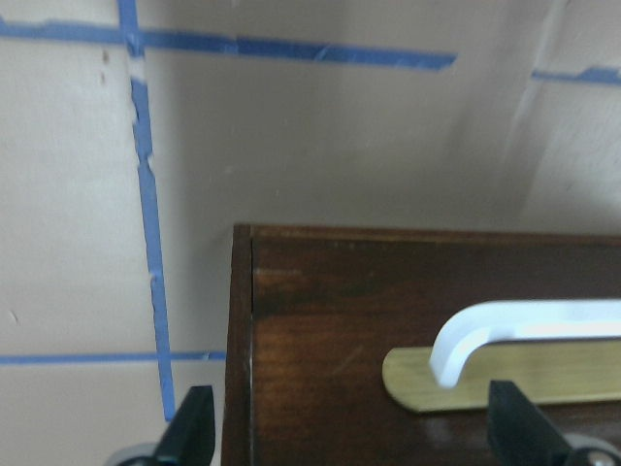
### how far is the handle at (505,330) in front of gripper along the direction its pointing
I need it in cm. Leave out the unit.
4.2

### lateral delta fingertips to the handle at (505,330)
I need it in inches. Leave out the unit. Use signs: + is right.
2.9

